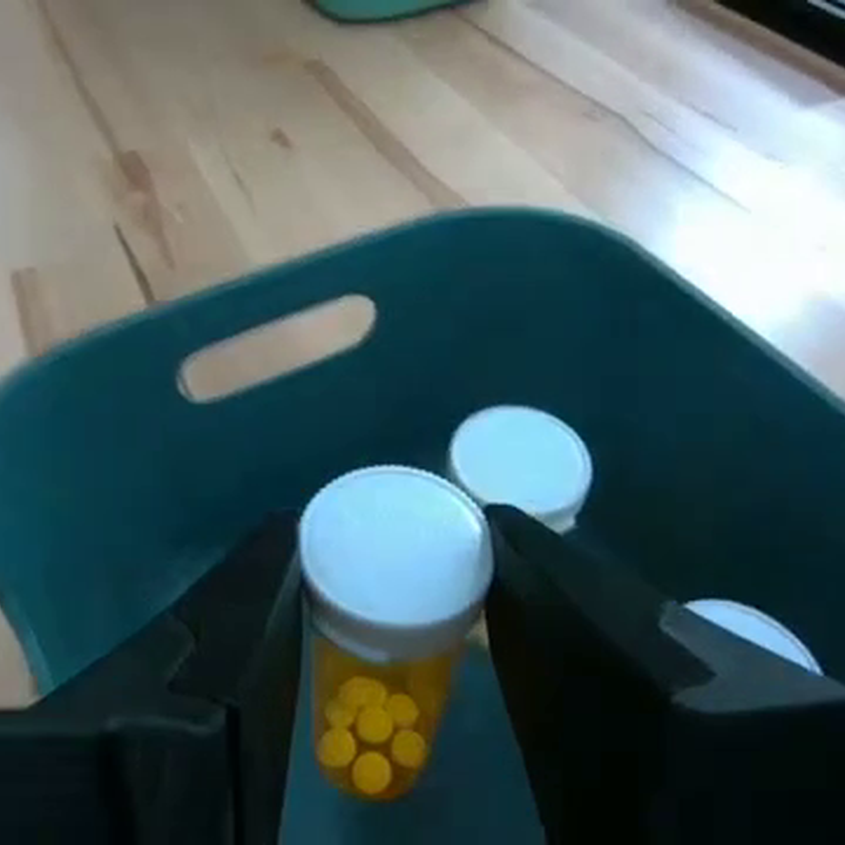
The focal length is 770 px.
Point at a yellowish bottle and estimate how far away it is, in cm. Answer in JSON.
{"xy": [397, 562], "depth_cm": 9.7}
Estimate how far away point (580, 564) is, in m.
0.087
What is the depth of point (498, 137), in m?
0.340
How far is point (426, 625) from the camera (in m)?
0.092
